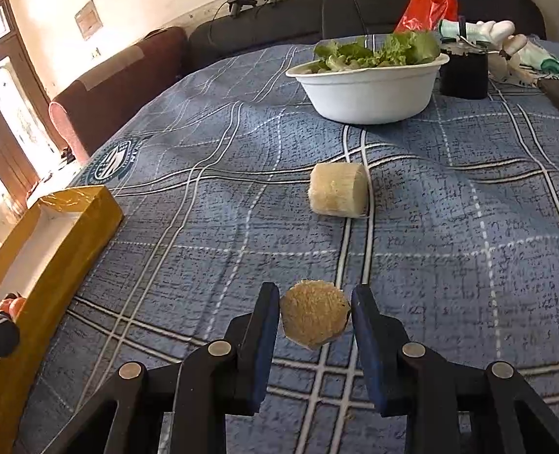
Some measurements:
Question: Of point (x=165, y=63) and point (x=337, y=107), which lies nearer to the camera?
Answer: point (x=337, y=107)

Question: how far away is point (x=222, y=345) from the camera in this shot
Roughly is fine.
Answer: roughly 3 inches

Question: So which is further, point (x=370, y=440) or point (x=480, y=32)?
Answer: point (x=480, y=32)

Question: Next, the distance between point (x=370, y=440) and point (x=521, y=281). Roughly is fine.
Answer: roughly 4 inches

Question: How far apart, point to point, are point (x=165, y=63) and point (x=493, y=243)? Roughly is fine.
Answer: roughly 72 inches

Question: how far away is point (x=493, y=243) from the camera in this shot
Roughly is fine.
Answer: roughly 5 inches

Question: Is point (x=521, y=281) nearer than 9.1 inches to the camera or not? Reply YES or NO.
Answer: YES

